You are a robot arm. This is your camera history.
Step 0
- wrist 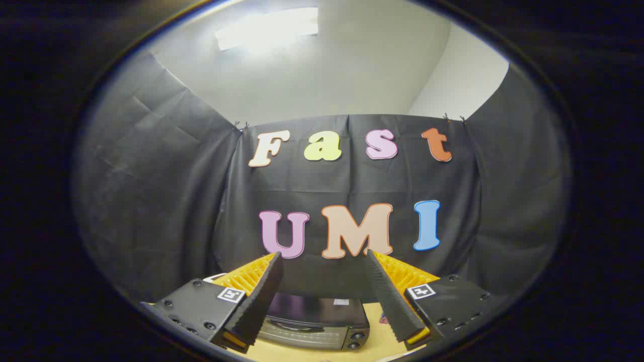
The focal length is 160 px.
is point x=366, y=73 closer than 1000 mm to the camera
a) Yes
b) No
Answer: b)
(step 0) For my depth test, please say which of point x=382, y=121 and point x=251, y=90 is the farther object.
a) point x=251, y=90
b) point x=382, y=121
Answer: a)
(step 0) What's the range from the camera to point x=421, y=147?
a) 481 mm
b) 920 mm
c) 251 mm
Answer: b)
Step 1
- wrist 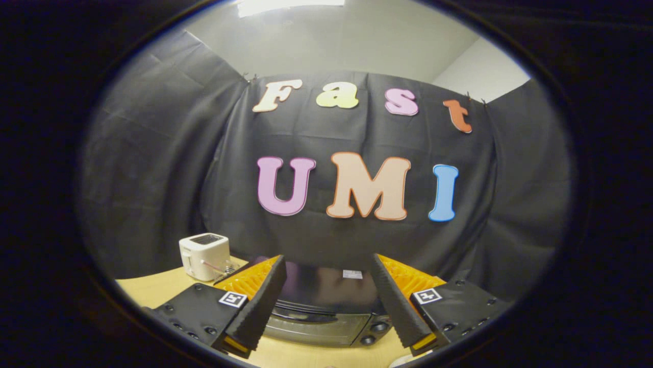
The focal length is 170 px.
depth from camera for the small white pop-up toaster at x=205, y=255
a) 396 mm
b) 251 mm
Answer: a)
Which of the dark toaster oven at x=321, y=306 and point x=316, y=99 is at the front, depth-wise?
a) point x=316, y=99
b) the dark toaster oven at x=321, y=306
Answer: b)
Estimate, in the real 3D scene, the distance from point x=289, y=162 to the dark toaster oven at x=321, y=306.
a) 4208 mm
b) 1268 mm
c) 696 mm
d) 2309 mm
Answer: c)
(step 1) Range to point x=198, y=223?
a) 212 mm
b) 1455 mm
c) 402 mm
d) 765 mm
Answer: d)
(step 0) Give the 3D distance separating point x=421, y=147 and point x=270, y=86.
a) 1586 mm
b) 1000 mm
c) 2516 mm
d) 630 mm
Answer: c)
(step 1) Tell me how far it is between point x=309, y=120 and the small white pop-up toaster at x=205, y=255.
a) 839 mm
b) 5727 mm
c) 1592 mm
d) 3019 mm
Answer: a)
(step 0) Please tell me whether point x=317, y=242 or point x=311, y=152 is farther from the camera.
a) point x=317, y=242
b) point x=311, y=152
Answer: b)
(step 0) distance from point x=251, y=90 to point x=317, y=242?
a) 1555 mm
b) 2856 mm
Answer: b)
